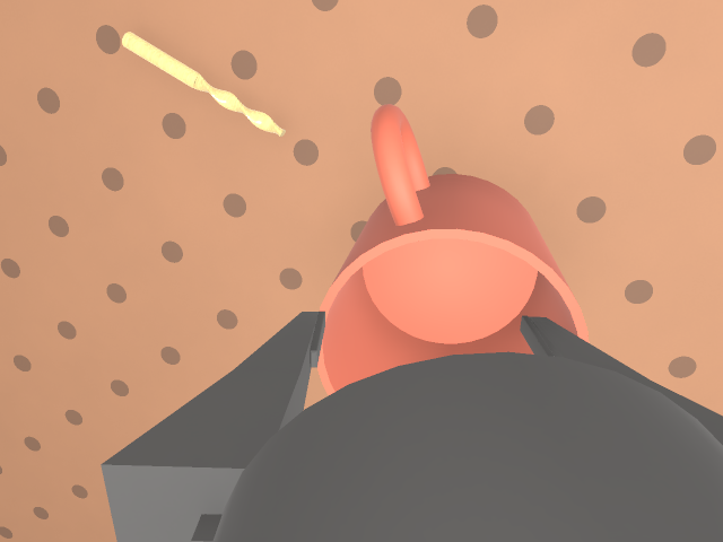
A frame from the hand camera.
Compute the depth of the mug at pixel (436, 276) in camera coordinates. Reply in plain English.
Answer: Seen from the camera, the mug at pixel (436, 276) lies at a depth of 241 millimetres.
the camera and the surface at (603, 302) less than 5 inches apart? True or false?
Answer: false
